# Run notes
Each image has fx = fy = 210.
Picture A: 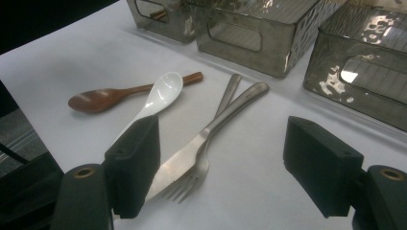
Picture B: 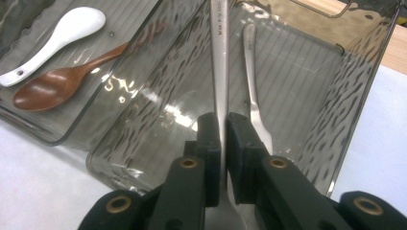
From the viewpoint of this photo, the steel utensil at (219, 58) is 3.5 in away.
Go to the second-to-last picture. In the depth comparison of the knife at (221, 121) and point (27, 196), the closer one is the knife at (221, 121).
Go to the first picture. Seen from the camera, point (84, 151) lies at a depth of 9.5 in.
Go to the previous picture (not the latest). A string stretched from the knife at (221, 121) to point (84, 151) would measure 6.4 in.
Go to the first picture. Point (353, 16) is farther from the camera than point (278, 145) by 2.7 in.
